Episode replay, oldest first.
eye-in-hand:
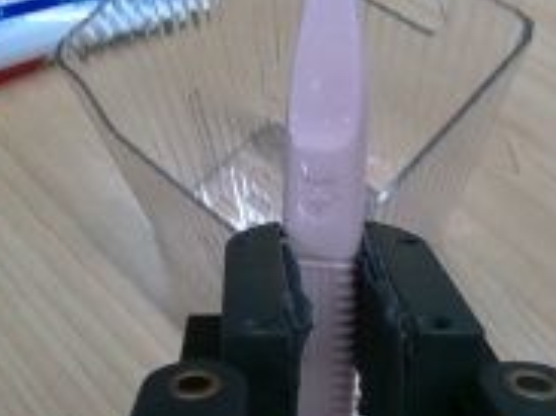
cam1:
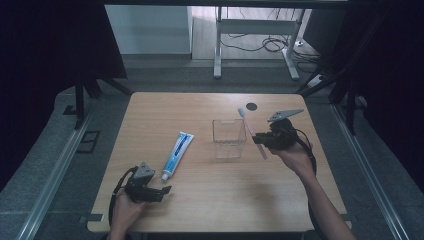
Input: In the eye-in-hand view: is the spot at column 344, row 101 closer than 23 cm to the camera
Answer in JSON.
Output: {"estimate": true}
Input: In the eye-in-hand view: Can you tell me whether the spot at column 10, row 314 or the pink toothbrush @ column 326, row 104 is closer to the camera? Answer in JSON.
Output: {"estimate": "pink toothbrush @ column 326, row 104"}
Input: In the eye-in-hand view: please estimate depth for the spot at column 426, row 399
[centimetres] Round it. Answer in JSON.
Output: {"estimate_cm": 8}
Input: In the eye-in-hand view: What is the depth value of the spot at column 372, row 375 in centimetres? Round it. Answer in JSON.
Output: {"estimate_cm": 9}
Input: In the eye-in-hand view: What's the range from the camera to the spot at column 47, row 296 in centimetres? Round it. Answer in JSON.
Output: {"estimate_cm": 27}
